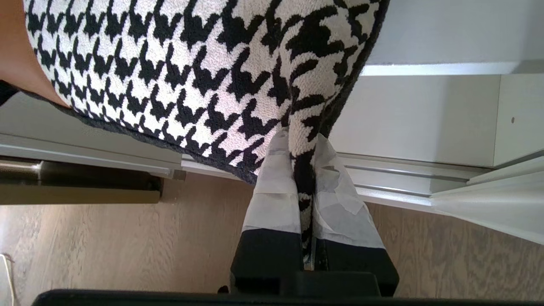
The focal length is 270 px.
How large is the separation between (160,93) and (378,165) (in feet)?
1.687

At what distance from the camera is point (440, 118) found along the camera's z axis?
0.543 metres

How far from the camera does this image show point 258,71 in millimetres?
142

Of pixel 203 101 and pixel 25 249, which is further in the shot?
pixel 25 249

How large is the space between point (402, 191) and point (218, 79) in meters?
0.520

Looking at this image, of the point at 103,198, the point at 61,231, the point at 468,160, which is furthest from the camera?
the point at 61,231

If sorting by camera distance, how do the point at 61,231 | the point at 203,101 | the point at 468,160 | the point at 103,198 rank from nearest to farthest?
the point at 203,101 → the point at 468,160 → the point at 103,198 → the point at 61,231

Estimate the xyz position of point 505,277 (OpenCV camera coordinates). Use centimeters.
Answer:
(45.8, 23.9, 51.3)

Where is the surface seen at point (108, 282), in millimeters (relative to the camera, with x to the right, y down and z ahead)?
(-618, 498, 1046)

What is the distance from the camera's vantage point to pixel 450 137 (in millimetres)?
531

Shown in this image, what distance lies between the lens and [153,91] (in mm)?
171

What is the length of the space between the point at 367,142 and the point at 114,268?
1033mm

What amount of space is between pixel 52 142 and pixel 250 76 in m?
0.562

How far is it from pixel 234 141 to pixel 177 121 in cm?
4.1

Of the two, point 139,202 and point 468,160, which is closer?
point 468,160

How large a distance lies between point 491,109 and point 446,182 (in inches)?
6.36

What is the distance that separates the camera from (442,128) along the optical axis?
21.25 inches

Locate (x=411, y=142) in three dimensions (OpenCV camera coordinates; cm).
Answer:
(29.6, -2.4, 56.0)

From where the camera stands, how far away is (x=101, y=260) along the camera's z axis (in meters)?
1.081

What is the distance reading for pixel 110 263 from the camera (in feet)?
3.465

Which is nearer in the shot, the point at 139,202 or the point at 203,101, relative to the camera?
the point at 203,101

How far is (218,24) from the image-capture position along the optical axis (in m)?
0.143

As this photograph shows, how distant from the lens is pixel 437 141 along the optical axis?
0.541 m
